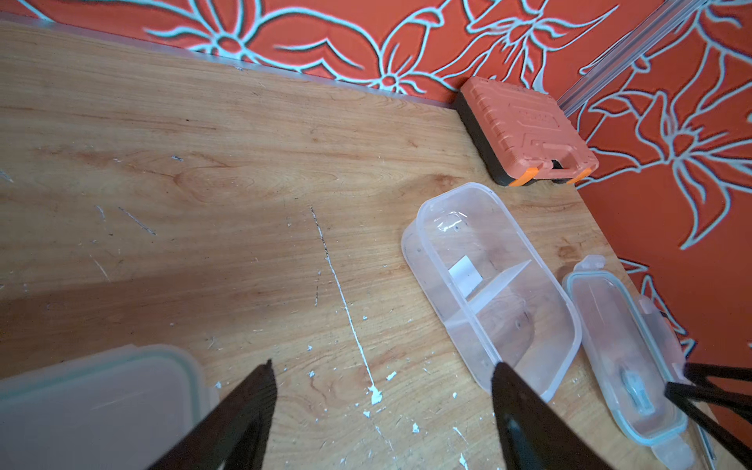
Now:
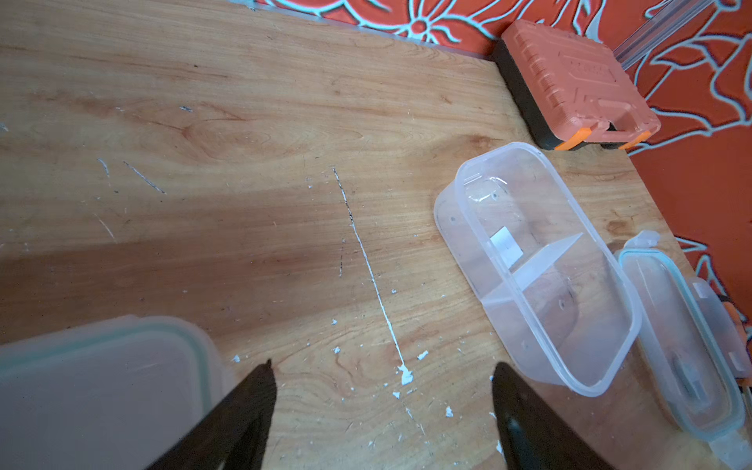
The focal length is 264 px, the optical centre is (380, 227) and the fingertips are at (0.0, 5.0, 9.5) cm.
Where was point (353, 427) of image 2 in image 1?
[326, 446]
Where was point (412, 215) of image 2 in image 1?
[381, 247]
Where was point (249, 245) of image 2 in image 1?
[232, 280]
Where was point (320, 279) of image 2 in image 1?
[297, 308]
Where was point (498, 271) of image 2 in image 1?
[455, 296]
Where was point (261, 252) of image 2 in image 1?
[243, 286]
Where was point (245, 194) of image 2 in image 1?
[230, 233]
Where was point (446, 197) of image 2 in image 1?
[412, 230]
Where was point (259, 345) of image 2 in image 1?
[240, 371]
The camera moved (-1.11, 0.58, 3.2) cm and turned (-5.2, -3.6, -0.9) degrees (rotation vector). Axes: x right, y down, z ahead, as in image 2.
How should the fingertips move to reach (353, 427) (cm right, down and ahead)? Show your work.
Same point in image 1: (326, 446)
Lens distortion: small, but non-square pixels can throw off triangulation
Depth by eye ≈ 17.9 cm
Right of the camera ≈ -1.8 cm
Down from the camera ≈ 12.7 cm
Offset = (right, down, depth) - fingertips = (-1.8, 12.7, 17.9) - (0.0, 5.0, 9.5) = (-1.8, 7.7, 8.4) cm
If I closed now, would that point be between the fingertips? no
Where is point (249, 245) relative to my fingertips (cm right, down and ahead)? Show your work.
Same point in image 1: (232, 280)
Lens distortion: small
With the camera's turn undone = (232, 280) rotated by (5.2, 3.6, 0.9) degrees = (254, 252)
Parallax in y = 252 - 245 = 7 px, too small to triangulate
Depth by eye ≈ 19.6 cm
Right of the camera = (x - centre x) × depth / focal length = (249 - 380) × 19.6 / 264 = -9.7 cm
Down from the camera = (y - centre y) × depth / focal length = (245 - 227) × 19.6 / 264 = 1.3 cm
Offset = (right, down, depth) - fingertips = (-9.7, 1.3, 19.6) - (0.0, 5.0, 9.5) = (-9.7, -3.7, 10.1) cm
If I closed now, would that point be between the fingertips? no
